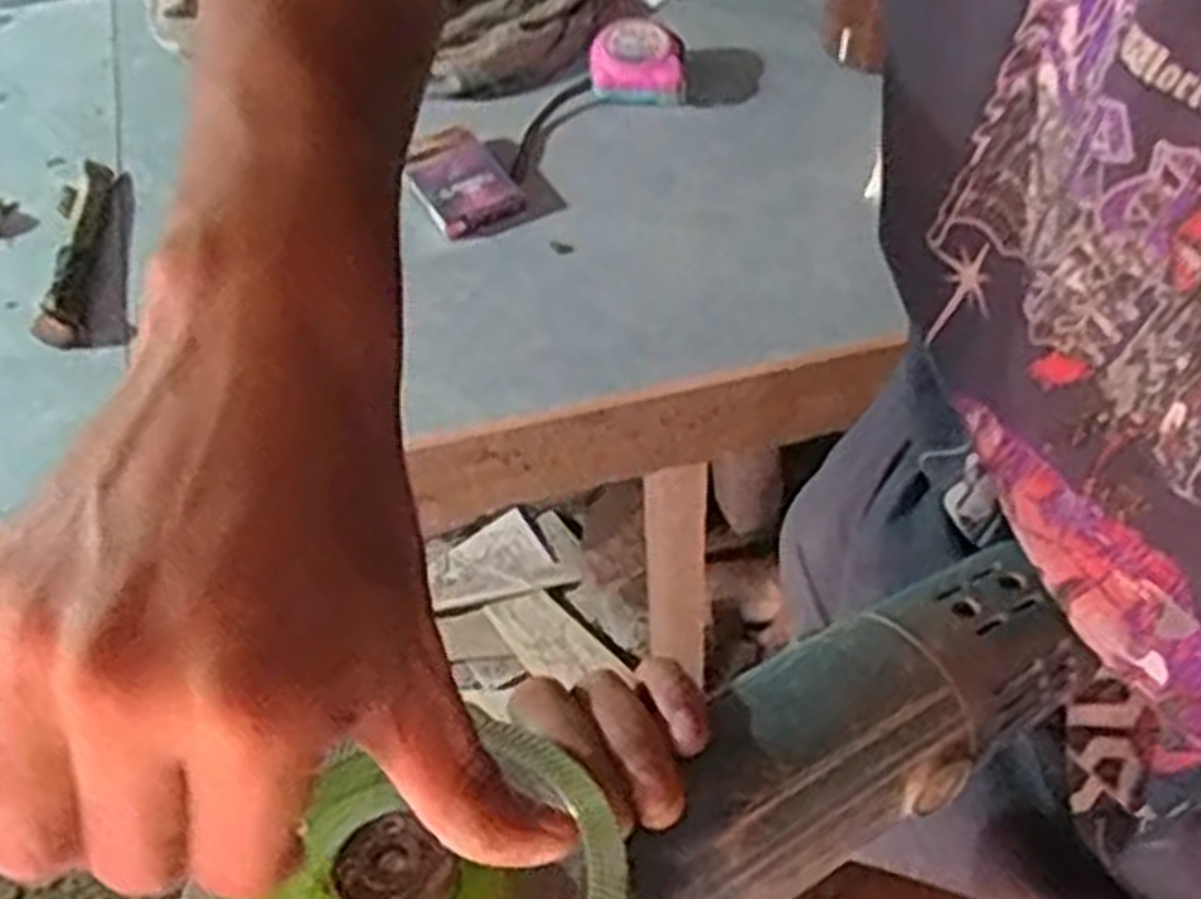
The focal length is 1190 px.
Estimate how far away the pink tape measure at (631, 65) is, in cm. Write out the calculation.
Edges: (587, 59), (685, 59)
True size ≈ 7.1 cm
Apparent size = 685 - 587 = 98 px
Depth = focal length × true size / apparent size = 1190 × 7.1 / 98 = 86.2 cm
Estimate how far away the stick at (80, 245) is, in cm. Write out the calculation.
Edges: (109, 166), (54, 348)
True size ≈ 12.4 cm
Apparent size = √((109 - 54)² + (348 - 166)²) = 190 px
Depth = focal length × true size / apparent size = 1190 × 12.4 / 190 = 77.7 cm
